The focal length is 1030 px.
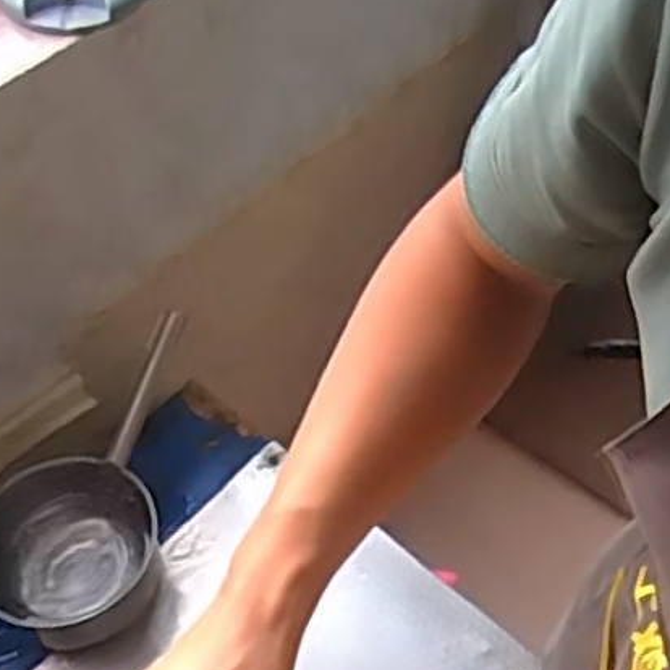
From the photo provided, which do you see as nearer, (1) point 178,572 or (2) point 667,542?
(2) point 667,542

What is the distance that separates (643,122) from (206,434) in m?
0.820

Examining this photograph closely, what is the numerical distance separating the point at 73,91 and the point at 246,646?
533mm

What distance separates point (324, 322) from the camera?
1369mm

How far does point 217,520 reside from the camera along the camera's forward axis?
1.034 m

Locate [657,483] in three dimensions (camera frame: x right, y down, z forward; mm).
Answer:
(105, 48, 329)

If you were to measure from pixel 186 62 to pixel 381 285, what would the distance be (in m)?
0.504

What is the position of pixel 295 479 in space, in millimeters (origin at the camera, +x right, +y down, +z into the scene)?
(-18, 68, 488)

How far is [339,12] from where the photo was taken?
1.070 m

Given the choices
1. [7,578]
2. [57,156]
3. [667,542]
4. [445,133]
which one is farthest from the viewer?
[445,133]

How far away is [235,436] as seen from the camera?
1079 millimetres

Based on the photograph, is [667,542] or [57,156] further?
[57,156]

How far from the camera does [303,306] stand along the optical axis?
4.336 ft

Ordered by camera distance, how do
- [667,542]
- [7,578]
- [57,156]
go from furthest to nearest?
[7,578] → [57,156] → [667,542]

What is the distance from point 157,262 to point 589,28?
790 millimetres

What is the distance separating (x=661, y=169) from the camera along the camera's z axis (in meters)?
0.317

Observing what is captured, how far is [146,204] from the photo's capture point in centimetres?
100.3

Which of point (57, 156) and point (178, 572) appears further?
point (178, 572)

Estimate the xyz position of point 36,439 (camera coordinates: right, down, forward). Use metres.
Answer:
(-0.294, 0.103, 1.028)

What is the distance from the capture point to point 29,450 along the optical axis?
102.3 cm

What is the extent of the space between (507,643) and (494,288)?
56.2 centimetres

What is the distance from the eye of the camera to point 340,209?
4.213ft

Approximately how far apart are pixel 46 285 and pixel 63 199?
0.288ft
